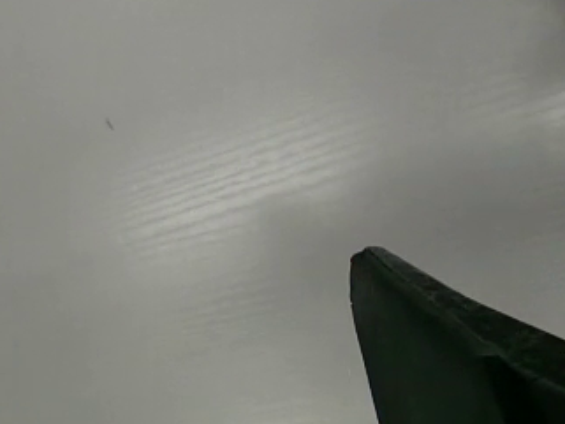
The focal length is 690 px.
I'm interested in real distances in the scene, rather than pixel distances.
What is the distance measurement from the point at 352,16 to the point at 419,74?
1.66 inches

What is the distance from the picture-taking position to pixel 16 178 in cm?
35.6

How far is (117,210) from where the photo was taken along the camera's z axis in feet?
1.15

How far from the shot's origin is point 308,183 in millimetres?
339

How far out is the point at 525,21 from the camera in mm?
325

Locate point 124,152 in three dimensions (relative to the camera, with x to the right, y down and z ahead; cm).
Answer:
(-8.2, -3.1, 34.9)

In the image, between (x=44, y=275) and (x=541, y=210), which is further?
(x=44, y=275)

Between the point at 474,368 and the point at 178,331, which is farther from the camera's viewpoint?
the point at 178,331

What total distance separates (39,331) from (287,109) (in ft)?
0.58

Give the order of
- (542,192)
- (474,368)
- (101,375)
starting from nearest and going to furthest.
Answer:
(474,368)
(542,192)
(101,375)

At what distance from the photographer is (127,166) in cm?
34.9

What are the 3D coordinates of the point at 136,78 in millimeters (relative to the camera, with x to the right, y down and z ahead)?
(-76, -69, 347)

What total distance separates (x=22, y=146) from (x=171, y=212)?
0.298ft

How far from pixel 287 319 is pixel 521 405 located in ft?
0.87

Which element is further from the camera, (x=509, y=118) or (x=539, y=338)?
(x=509, y=118)

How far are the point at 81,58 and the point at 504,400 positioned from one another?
0.31 m

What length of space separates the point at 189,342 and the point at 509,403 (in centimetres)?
28.0

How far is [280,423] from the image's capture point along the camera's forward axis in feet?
1.13

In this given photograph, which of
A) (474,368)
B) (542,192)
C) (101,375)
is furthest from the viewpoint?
(101,375)

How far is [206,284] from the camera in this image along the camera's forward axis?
1.136 feet

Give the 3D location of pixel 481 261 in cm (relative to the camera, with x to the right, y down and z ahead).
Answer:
(8.9, 2.2, 33.1)

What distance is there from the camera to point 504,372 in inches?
3.35

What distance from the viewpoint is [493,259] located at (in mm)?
330
